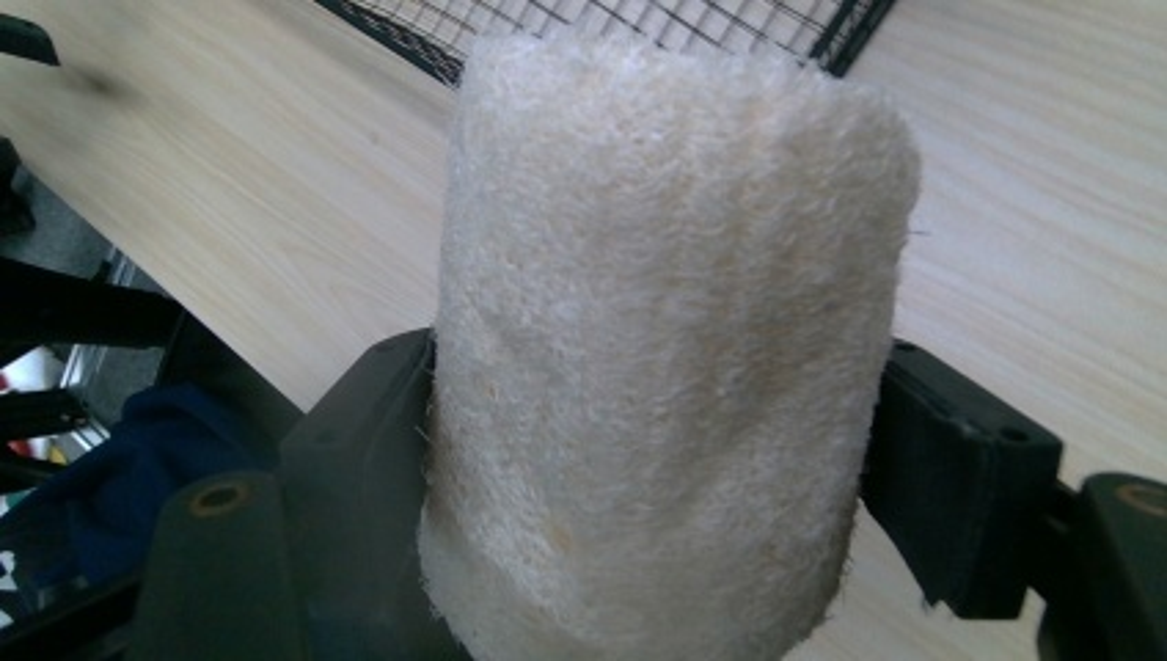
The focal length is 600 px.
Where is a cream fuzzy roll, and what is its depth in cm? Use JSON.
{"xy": [683, 185], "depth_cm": 5.9}
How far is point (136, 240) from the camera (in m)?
0.377
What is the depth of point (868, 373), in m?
0.072
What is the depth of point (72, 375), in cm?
135.5
